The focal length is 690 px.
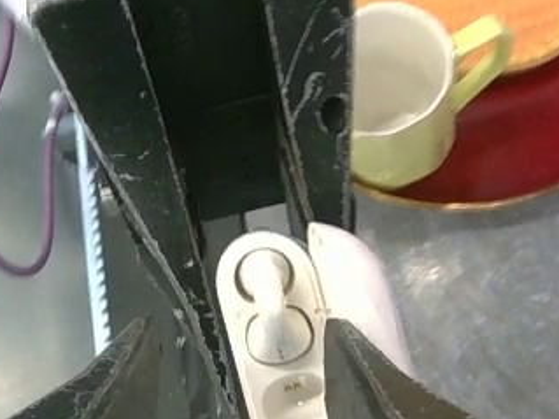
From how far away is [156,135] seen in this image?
0.162 m

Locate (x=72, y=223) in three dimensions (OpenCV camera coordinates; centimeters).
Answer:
(-16.5, 1.1, 54.1)

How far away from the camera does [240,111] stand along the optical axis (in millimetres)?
184

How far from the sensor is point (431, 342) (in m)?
0.440

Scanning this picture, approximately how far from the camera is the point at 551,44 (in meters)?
0.456

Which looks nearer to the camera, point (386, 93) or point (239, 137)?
point (239, 137)

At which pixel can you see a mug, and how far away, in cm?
(405, 99), 42.3 cm

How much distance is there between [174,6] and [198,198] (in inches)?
2.27

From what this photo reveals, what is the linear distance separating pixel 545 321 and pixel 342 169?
12.04 inches

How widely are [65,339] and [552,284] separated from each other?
346 mm

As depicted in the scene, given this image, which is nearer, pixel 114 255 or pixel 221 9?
pixel 221 9

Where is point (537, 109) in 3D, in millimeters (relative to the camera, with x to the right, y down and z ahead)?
(173, -67, 469)

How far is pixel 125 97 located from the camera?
0.514 feet

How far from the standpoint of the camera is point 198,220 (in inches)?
6.95

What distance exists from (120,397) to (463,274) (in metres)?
0.380

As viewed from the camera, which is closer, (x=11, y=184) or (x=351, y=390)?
(x=351, y=390)

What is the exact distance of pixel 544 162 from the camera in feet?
1.493

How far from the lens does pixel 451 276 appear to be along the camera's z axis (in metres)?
0.451
